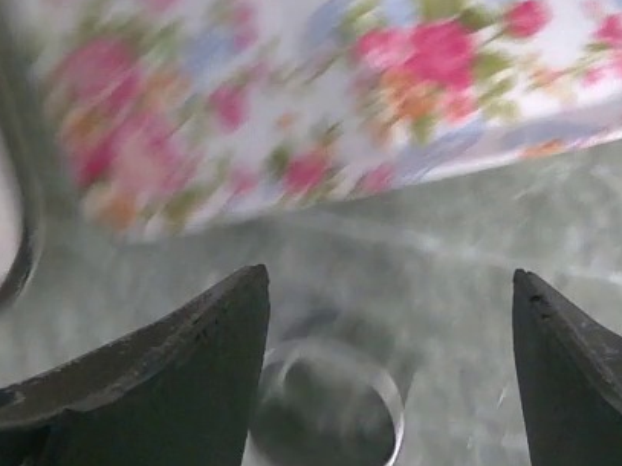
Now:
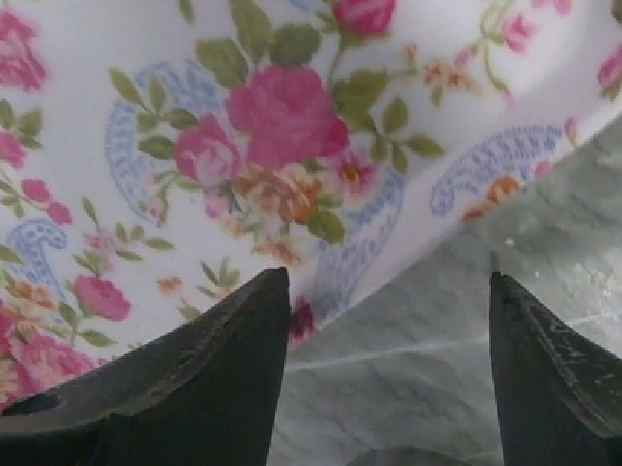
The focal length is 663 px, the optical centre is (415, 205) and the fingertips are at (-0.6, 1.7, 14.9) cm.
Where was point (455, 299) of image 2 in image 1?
[461, 220]
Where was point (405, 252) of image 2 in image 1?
[470, 164]
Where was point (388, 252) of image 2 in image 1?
[453, 162]
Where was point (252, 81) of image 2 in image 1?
[438, 27]
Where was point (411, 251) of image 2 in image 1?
[475, 165]
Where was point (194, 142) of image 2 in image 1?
[377, 42]
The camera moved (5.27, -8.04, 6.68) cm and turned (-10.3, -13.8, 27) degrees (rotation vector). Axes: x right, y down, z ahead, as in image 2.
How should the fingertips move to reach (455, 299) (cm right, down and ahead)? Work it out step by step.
In image 1: (461, 220)
Lens distortion: small
With the camera's turn undone = (461, 220) rotated by (10.3, 13.8, -27) degrees = (597, 39)
Disparity in y = 39 − 299 = -260 px
Pixels from centre = 39 − 205 = -166 px
Depth = (focal length × move down − pixels from centre × move ahead) / disparity = (663 × (-8.04) − (-166) × 6.68) / (-260) = (-5330.52 − (-1108.88)) / (-260) = -4221.64 / (-260) = 16.2 cm
Right of the camera = (x − centre x) × depth / focal length = (455 − 415) × 16.2 / 663 = 1.0 cm
Down from the camera = (y − centre y) × depth / focal length = (299 − 205) × 16.2 / 663 = 2.3 cm
Offset = (right, down, depth) − fingertips = (1.0, 2.3, 16.2) − (-0.6, 1.7, 14.9) = (1.6, 0.6, 1.3) cm
Is that point where the fingertips would close? maybe
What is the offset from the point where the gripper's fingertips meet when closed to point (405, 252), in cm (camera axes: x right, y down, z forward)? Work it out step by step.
In image 1: (470, 164)
Lens distortion: small
With the camera's turn undone = (470, 164) rotated by (10.3, 13.8, -27) degrees = (580, -21)
Disparity in y = -21 − 252 = -273 px
Pixels from centre = -21 − 205 = -226 px
Depth = (focal length × move down − pixels from centre × move ahead) / disparity = (663 × (-8.04) − (-226) × 6.68) / (-273) = (-5330.52 − (-1509.68)) / (-273) = -3820.84 / (-273) = 14.0 cm
Right of the camera = (x − centre x) × depth / focal length = (405 − 415) × 14.0 / 663 = -0.2 cm
Down from the camera = (y − centre y) × depth / focal length = (252 − 205) × 14.0 / 663 = 1.0 cm
Offset = (right, down, depth) − fingertips = (-0.2, 1.0, 14.0) − (-0.6, 1.7, 14.9) = (0.4, -0.7, -0.9) cm
Is that point where the fingertips would close? maybe
